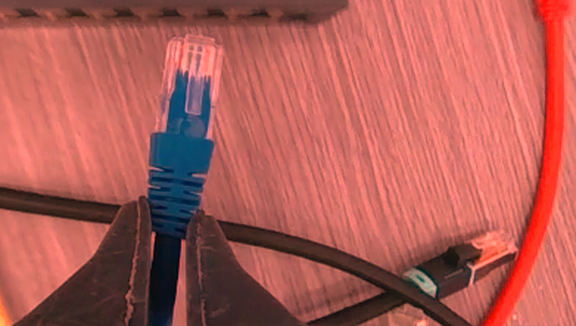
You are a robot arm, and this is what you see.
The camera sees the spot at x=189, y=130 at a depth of 0.134 m.
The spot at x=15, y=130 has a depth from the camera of 0.194 m.
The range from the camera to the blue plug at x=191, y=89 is 0.135 m.
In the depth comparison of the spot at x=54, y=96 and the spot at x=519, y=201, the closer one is the spot at x=54, y=96.
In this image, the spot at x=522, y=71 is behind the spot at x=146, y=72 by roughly 0.050 m.
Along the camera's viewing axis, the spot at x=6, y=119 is 0.193 m out.
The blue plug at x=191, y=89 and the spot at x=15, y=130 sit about 0.089 m from each other.
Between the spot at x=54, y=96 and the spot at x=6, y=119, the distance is 0.017 m.
